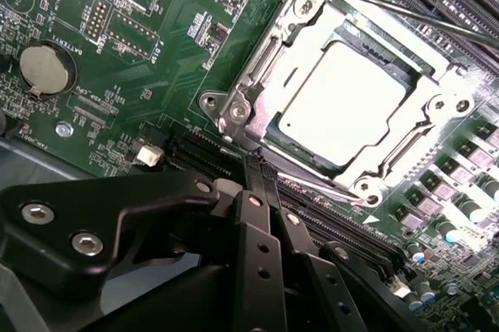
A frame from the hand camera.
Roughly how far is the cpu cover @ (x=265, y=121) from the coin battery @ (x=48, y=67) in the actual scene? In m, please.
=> approx. 0.093 metres
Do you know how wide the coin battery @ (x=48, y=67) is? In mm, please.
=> approx. 23 millimetres
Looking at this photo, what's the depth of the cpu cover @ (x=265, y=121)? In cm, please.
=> approx. 14.8 centimetres
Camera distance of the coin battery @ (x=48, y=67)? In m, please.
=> approx. 0.141 metres
